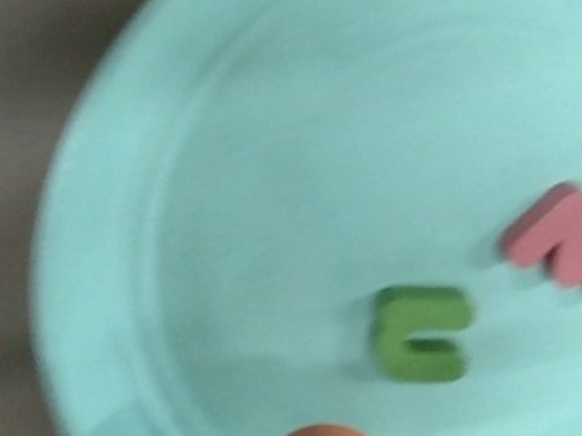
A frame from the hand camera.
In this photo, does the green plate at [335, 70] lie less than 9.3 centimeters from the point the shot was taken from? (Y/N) N
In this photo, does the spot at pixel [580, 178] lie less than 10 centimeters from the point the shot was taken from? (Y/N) N
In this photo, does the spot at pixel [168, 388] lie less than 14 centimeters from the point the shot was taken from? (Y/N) N
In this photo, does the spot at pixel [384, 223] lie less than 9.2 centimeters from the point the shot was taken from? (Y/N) N
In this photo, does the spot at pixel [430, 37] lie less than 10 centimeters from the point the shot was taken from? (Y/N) N
